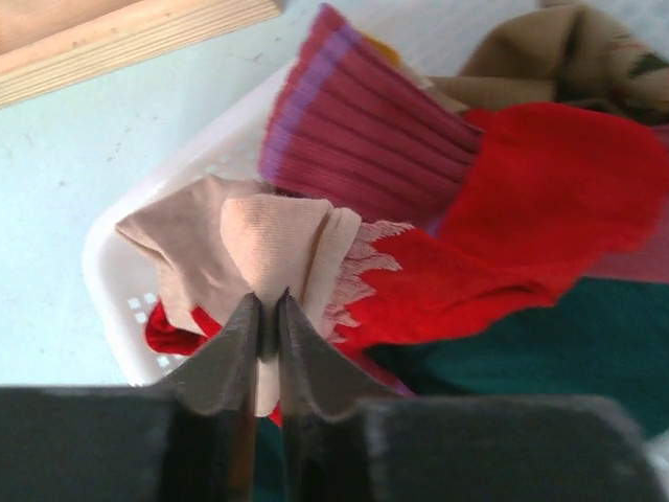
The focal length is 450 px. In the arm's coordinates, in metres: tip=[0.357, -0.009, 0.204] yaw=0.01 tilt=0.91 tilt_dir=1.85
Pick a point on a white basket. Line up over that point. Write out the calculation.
White basket: pixel (424, 25)
Where the gripper would land: (268, 302)
Error right in the picture ≈ 0.049 m
Error up in the picture ≈ 0.132 m
Picture right, in the arm's axes = (cos(yaw), sin(yaw)) = (cos(0.01), sin(0.01)) = (1.000, 0.010)
Picture up, in the arm's axes = (-sin(yaw), cos(yaw)) = (-0.010, 1.000)
Move = error right · picture right + error up · picture up = 0.049 · (1.000, 0.010) + 0.132 · (-0.010, 1.000) = (0.048, 0.132) m
New position = tip + move = (0.357, -0.009) + (0.048, 0.132) = (0.405, 0.123) m
Distance to move = √(0.048² + 0.132²) = 0.140 m
Lined up to begin with (within 0.02 m)? 0.140 ≥ 0.02, so no
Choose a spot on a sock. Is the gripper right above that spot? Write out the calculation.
Sock: pixel (369, 149)
Where the gripper would land: (268, 302)
Error right in the picture ≈ 0.025 m
Error up in the picture ≈ 0.063 m
Picture right, in the arm's axes = (cos(yaw), sin(yaw)) = (cos(0.01), sin(0.01)) = (1.000, 0.010)
Picture up, in the arm's axes = (-sin(yaw), cos(yaw)) = (-0.010, 1.000)
Move = error right · picture right + error up · picture up = 0.025 · (1.000, 0.010) + 0.063 · (-0.010, 1.000) = (0.024, 0.063) m
New position = tip + move = (0.357, -0.009) + (0.024, 0.063) = (0.381, 0.054) m
Distance to move = √(0.024² + 0.063²) = 0.067 m
Lined up (within 0.02 m)? 0.067 ≥ 0.02, so no
